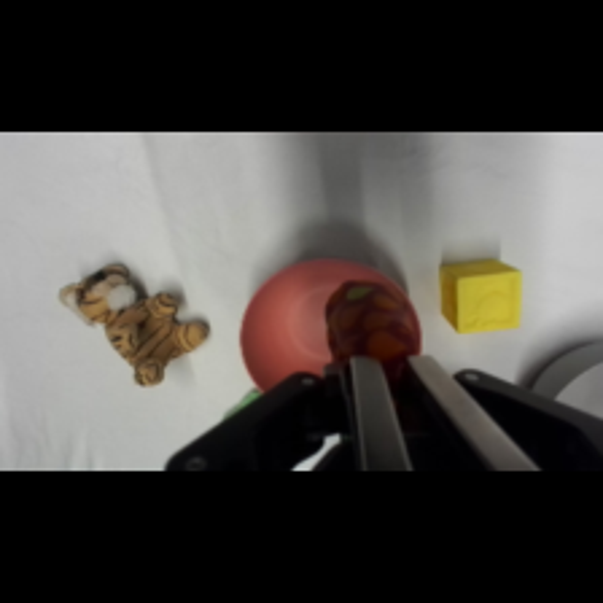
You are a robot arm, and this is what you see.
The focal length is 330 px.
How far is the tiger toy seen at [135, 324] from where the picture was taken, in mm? 322 mm.
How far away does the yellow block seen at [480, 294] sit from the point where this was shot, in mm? 301 mm.
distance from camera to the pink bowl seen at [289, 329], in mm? 368 mm.
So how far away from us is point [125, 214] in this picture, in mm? 349 mm.
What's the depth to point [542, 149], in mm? 301 mm.
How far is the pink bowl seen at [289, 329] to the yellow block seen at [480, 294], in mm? 195 mm.
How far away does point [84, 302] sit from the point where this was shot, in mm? 332 mm.
